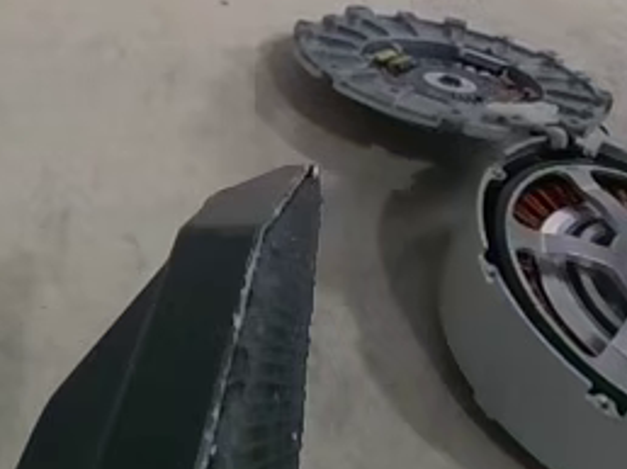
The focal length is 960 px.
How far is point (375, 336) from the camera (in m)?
0.196
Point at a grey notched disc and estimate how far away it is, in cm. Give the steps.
Position in the image: (453, 76)
Edges: (295, 43), (609, 108)
Size in pixels = sqrt((609 - 295)**2 + (108 - 43)**2) = 321 px
True size ~ 8.6 cm
Distance from the camera = focal length * true size / size in pixels = 960 * 8.6 / 321 = 25.7 cm
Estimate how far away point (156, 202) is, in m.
0.202
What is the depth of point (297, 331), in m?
0.091
